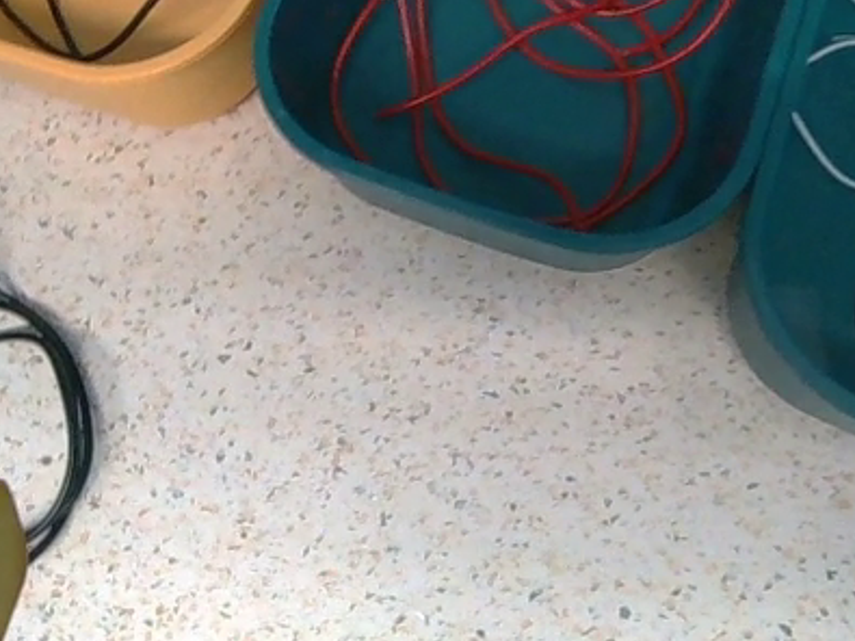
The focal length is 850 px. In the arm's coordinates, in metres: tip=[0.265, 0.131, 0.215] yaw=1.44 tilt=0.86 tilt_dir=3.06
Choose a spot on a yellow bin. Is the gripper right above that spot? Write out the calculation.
Yellow bin: at (143, 70)
Going straight down, the gripper lands at: (477, 552)
Error right in the image ≈ -0.102 m
Error up in the image ≈ 0.145 m
Image right, in the arm's axes = (cos(yaw), sin(yaw)) = (cos(1.44), sin(1.44)) = (0.130, 0.991)
Image up, in the arm's axes = (-sin(yaw), cos(yaw)) = (-0.991, 0.130)
Move = error right * image right + error up * image up = -0.102 * (0.130, 0.991) + 0.145 * (-0.991, 0.130) = (-0.157, -0.082) m
Target = tip + move = (0.265, 0.131) + (-0.157, -0.082) = (0.108, 0.049) m
Distance to move = sqrt((-0.157)^2 + (-0.082)^2) = 0.177 m
Lined up (within 0.02 m)? 0.177 >= 0.02, so no
